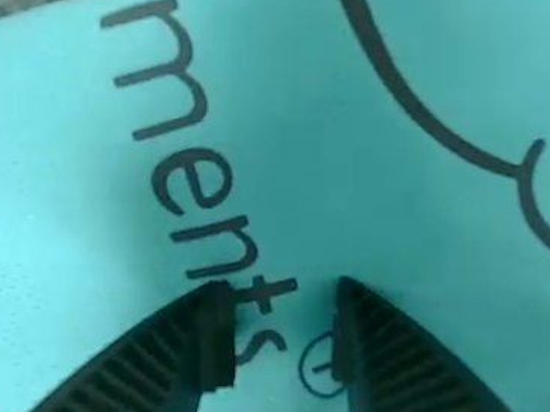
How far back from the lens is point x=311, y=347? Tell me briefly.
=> Looks like 4.9 in.
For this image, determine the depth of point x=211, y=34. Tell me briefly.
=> Estimated at 4.6 in.
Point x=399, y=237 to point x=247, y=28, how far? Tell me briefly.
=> Around 1.8 in, point to point.
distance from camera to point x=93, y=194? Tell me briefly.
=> It's 4.8 in away.
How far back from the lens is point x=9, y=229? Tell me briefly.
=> That's 4.8 in.
